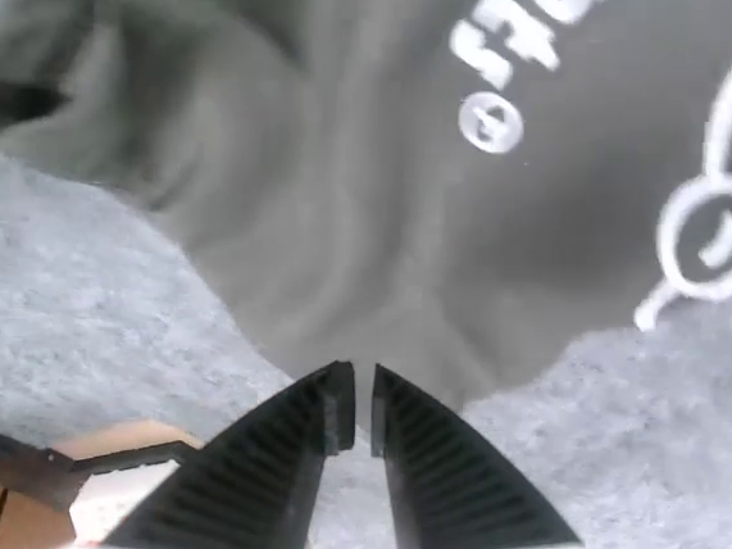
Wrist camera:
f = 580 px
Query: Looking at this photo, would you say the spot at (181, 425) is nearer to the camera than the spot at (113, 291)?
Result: Nope.
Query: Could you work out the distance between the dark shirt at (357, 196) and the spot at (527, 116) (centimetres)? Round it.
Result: 5 cm.
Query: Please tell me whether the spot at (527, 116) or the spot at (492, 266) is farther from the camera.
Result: The spot at (492, 266).
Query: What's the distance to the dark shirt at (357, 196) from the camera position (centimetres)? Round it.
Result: 17 cm.
